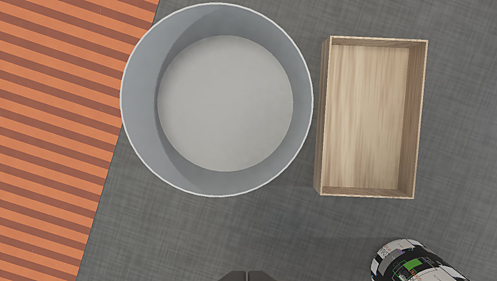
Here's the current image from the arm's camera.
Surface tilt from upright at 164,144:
1 degree
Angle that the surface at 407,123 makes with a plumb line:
0 degrees
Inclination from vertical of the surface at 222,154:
90 degrees
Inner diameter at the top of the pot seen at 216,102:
14.8 centimeters
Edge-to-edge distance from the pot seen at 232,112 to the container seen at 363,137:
2.7 centimeters
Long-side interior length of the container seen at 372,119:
15.4 centimeters
